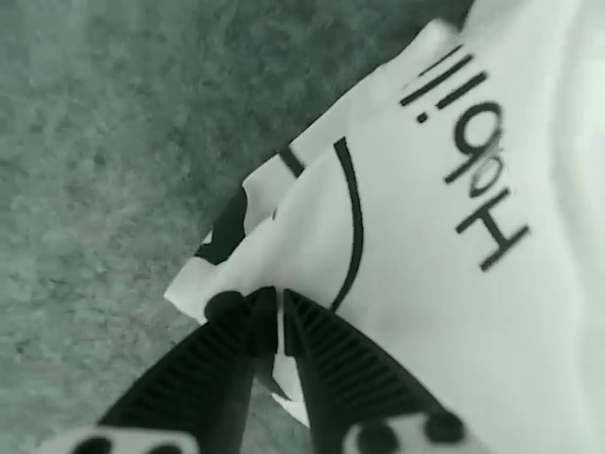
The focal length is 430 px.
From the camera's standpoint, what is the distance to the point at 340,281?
0.412 ft

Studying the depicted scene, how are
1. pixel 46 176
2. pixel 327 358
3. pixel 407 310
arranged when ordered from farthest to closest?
pixel 46 176, pixel 407 310, pixel 327 358

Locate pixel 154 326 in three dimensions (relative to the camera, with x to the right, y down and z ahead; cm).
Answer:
(-5.3, 3.5, 15.4)

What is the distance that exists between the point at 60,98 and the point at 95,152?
0.067 ft

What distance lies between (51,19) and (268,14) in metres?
0.071

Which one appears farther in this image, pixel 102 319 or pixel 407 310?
pixel 102 319

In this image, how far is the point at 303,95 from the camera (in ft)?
0.447

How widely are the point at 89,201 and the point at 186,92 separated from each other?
0.166 ft

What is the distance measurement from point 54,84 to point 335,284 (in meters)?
0.113

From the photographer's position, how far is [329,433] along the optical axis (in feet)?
0.269

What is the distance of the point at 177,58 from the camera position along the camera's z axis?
0.137 m

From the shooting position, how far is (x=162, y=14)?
13.6 cm

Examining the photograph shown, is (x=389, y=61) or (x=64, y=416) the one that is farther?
(x=64, y=416)

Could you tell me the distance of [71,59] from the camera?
0.140 metres

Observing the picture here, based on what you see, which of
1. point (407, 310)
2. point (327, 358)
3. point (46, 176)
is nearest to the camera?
point (327, 358)

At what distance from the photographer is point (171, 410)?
0.083 m

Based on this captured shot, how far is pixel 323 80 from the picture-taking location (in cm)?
13.5

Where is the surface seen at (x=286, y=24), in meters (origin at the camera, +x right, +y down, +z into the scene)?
(-0.004, -0.063, 0.133)

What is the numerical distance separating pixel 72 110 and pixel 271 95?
6.7 cm

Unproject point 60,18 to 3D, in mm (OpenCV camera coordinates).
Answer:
(-78, -68, 138)

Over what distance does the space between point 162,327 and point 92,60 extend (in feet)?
0.306

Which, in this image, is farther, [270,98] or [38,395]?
[38,395]

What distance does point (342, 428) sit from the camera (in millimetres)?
81
